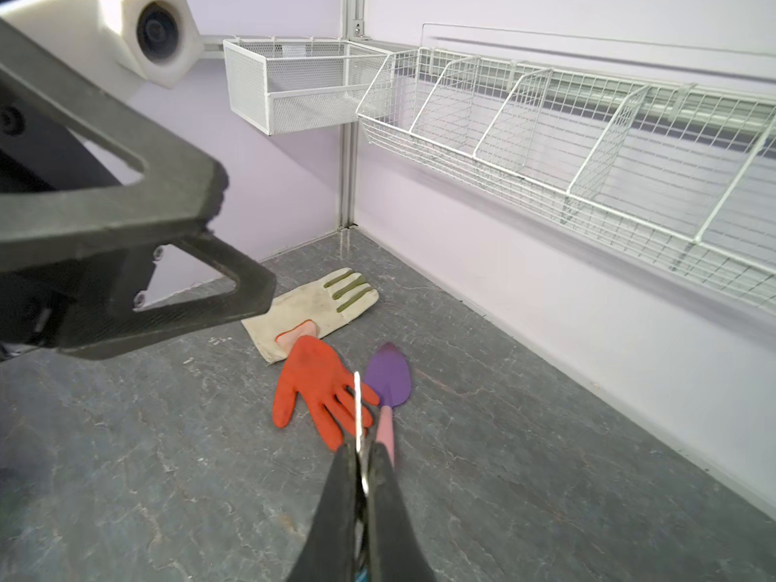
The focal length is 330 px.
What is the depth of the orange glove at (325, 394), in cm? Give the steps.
True size ≈ 11.9 cm
Edge pixels: (280, 375), (354, 407)
Size in the image = √((354 - 280)² + (407 - 375)²) = 81 px
Distance from the camera = focal length · true size / size in the image = 330 · 11.9 / 81 = 48.5 cm
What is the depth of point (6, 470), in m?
0.399
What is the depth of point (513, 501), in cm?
40.1
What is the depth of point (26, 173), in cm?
10.3
